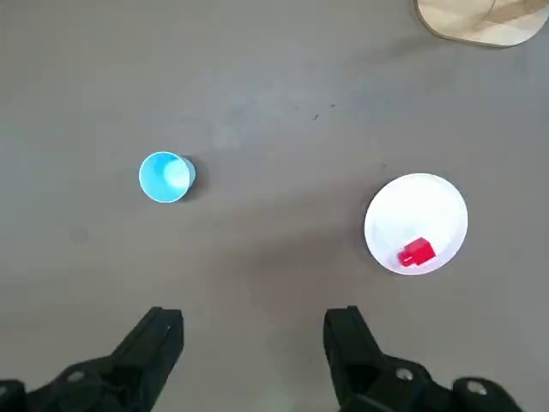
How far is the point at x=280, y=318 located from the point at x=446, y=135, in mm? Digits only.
446
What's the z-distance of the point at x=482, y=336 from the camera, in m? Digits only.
0.646
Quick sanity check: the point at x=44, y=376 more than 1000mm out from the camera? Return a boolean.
false
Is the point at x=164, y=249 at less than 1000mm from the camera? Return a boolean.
true
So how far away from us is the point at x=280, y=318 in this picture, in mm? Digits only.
632
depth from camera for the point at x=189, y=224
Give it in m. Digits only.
0.595
